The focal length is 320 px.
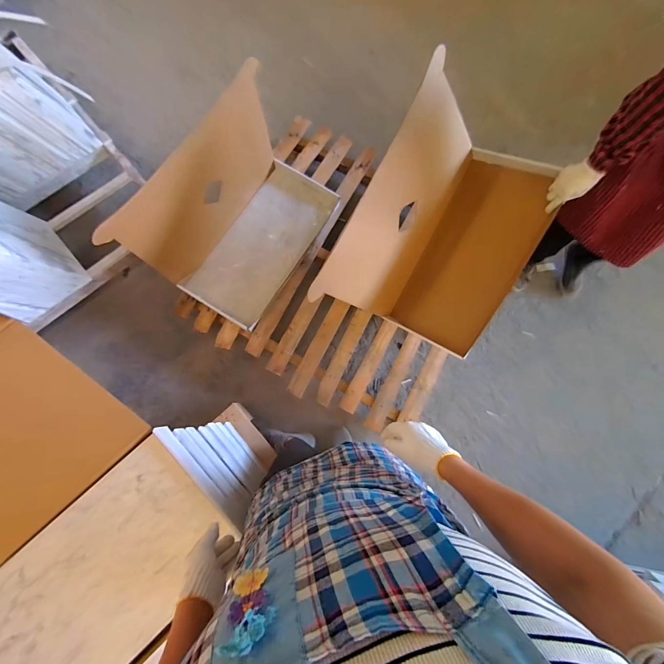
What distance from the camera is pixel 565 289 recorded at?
1.407 m

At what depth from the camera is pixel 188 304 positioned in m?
1.193

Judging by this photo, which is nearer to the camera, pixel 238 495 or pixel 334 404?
pixel 238 495

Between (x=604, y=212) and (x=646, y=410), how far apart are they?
88.1 centimetres

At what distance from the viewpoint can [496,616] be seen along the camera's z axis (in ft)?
0.521

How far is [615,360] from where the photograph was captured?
1.347 metres

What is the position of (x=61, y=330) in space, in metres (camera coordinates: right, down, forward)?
(-1.028, -0.006, 1.209)

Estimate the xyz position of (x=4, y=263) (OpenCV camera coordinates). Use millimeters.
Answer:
(-900, -187, 875)

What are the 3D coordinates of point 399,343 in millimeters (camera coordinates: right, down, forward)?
(280, 50, 1329)

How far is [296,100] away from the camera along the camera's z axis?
180.3cm

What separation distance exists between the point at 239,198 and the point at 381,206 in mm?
584

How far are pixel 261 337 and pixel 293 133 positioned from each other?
35.97 inches

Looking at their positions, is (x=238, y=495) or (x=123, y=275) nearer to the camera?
(x=238, y=495)

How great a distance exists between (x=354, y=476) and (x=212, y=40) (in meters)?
2.566

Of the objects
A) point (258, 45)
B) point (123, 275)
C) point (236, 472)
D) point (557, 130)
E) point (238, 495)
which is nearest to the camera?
point (238, 495)

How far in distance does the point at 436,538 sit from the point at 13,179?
1684 millimetres

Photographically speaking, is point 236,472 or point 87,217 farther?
point 87,217

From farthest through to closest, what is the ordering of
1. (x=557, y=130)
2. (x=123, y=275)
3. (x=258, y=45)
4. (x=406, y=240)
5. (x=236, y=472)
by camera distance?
(x=258, y=45) > (x=557, y=130) > (x=123, y=275) > (x=406, y=240) > (x=236, y=472)

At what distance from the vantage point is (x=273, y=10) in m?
2.015

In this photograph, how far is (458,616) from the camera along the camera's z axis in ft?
0.538

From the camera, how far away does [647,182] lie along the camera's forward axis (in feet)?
2.934

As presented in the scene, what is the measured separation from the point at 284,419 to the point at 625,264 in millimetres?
1271

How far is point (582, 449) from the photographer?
1261mm
